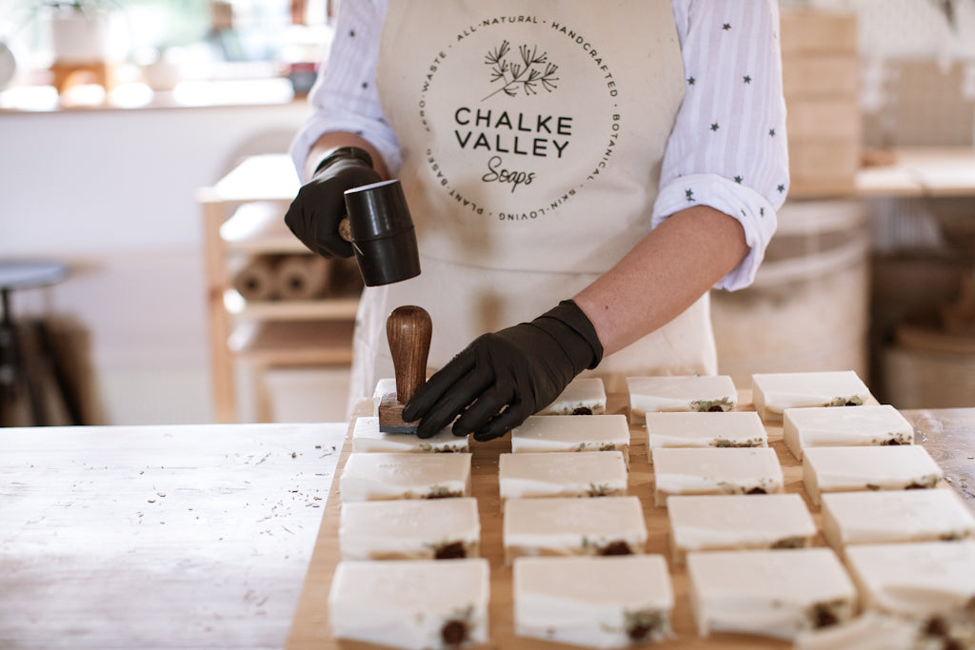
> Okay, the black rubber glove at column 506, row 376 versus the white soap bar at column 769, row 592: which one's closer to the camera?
the white soap bar
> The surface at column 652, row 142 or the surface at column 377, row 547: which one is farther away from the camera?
the surface at column 652, row 142
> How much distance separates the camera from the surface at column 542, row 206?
127.8 cm
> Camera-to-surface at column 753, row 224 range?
121.8 cm
